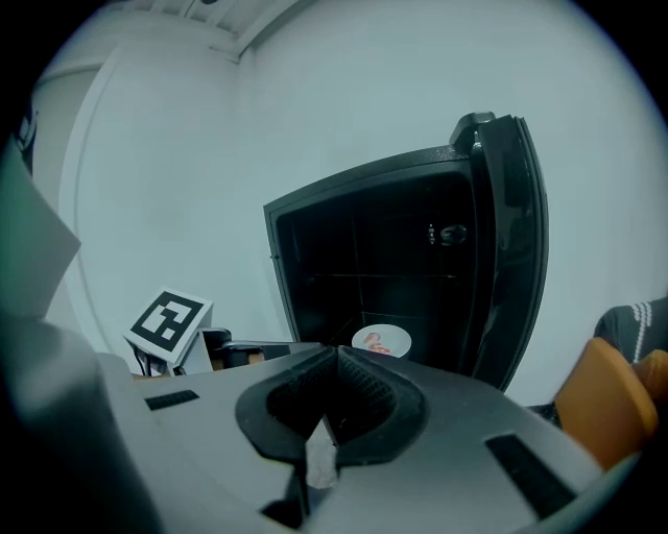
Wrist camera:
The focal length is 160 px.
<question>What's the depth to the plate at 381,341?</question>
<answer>0.393 metres from the camera.</answer>
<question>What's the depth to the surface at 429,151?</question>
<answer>0.142 metres from the camera.</answer>
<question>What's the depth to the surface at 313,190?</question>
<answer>0.238 metres from the camera.</answer>
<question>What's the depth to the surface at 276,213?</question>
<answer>0.296 metres from the camera.</answer>
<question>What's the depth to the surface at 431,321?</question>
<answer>0.474 metres from the camera.</answer>
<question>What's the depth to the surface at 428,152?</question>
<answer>0.143 metres from the camera.</answer>
